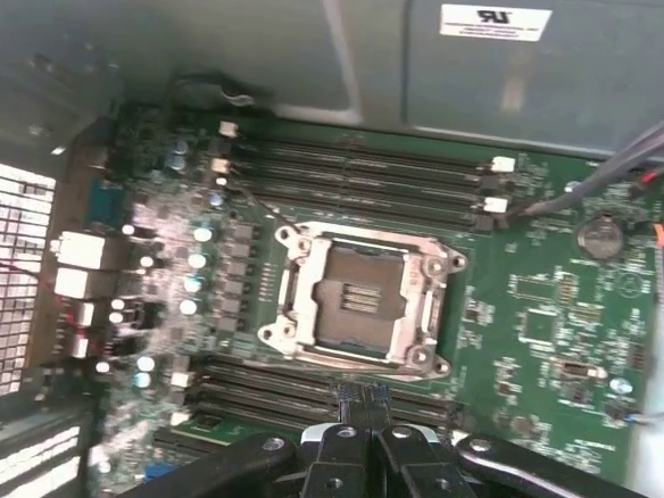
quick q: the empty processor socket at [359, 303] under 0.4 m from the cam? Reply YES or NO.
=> YES
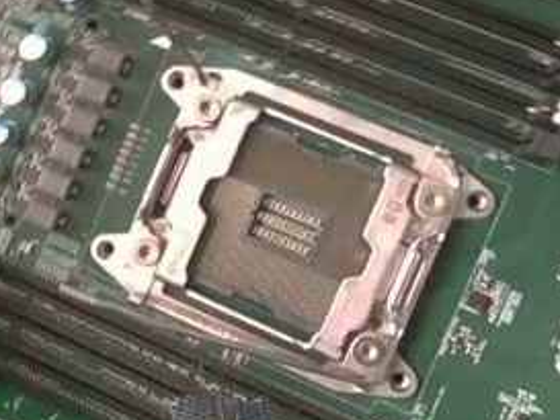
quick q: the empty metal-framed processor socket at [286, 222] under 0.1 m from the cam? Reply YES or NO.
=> NO
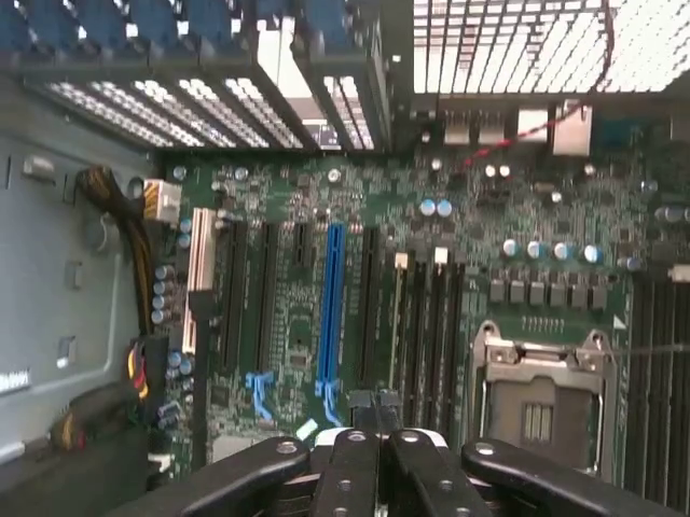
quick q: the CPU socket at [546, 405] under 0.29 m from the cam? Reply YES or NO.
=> YES
